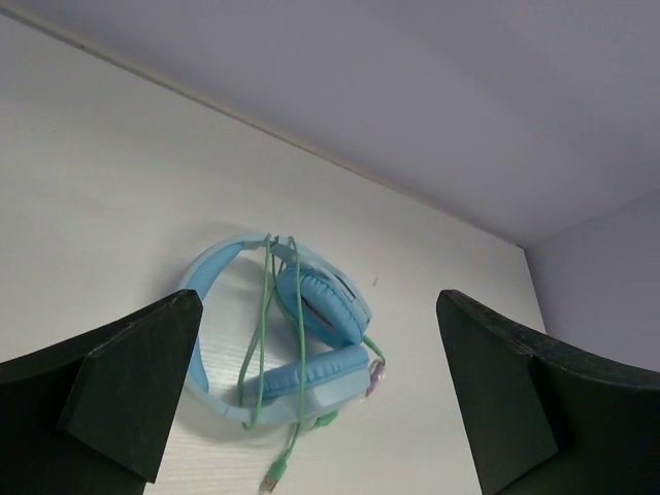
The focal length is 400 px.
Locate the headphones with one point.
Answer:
(309,345)

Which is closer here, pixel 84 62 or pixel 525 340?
pixel 525 340

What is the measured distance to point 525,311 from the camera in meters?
0.796

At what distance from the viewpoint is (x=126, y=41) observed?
480 mm

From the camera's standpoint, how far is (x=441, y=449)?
0.525m

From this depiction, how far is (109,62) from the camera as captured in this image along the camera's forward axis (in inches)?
19.24

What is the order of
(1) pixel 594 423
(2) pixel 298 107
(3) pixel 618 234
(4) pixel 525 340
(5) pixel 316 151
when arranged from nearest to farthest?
(1) pixel 594 423
(4) pixel 525 340
(2) pixel 298 107
(5) pixel 316 151
(3) pixel 618 234

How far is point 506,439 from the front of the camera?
0.308 feet

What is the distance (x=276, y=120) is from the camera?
0.589m

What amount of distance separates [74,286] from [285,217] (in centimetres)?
25.7

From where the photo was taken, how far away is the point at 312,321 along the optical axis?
0.435 metres

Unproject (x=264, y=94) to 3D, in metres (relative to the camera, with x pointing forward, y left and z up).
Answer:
(0.552, 0.094, 0.218)

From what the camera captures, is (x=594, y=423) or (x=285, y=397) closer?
(x=594, y=423)

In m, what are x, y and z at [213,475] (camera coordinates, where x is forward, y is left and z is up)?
(0.358, 0.107, -0.199)

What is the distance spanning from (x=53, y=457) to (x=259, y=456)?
0.353 meters

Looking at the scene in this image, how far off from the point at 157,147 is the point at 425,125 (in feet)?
1.232

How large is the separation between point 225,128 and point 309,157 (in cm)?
13.4

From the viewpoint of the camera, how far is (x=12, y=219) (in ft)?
1.148
